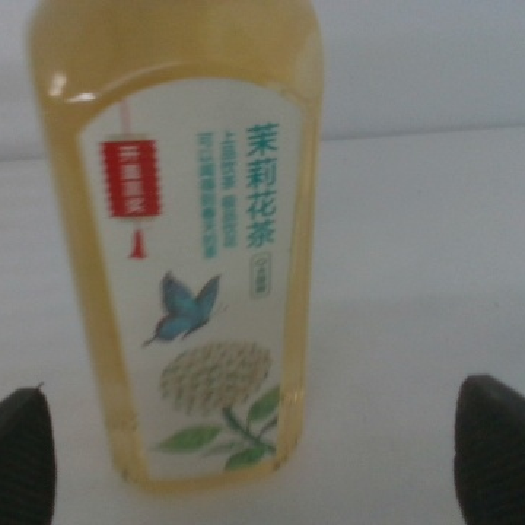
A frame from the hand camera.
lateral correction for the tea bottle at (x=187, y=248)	Left
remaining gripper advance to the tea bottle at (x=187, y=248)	3.7 centimeters
